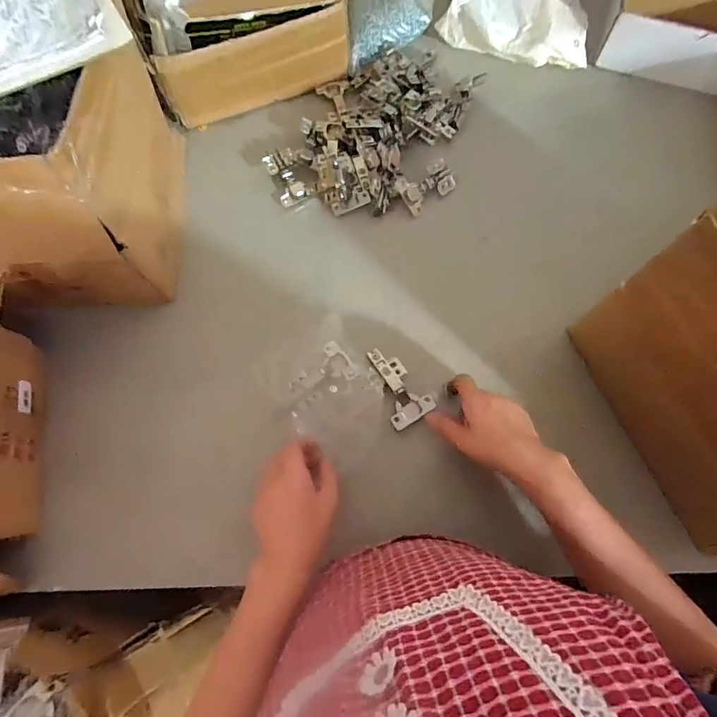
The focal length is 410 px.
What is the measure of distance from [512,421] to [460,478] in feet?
0.364

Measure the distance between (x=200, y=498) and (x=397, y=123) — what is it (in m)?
0.656

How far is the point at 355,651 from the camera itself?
266mm

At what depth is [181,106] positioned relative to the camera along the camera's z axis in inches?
26.01

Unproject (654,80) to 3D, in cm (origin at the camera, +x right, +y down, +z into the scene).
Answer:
(51.1, -47.9, 71.6)

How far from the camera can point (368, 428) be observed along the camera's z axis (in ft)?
1.730

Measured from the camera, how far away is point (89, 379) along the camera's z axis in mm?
561

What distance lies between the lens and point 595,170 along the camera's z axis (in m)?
0.711

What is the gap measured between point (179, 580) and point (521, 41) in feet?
3.267

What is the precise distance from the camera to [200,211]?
0.637m

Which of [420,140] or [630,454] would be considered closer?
[630,454]

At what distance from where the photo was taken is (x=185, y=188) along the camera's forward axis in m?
0.652

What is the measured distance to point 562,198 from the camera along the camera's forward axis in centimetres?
72.9

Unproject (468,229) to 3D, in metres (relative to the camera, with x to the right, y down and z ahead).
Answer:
(0.170, -0.201, 0.643)

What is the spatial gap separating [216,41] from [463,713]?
0.797 metres

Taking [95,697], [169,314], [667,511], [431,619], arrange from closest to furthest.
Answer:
[431,619], [95,697], [667,511], [169,314]

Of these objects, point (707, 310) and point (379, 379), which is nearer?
point (707, 310)

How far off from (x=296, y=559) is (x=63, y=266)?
17.31 inches

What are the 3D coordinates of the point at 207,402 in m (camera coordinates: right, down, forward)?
(-0.225, 0.065, 0.616)

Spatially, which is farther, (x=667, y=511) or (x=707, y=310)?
(x=667, y=511)

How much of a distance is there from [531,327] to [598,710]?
18.74 inches

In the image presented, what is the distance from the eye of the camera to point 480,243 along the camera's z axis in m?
0.638

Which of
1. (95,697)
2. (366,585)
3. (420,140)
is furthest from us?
(420,140)
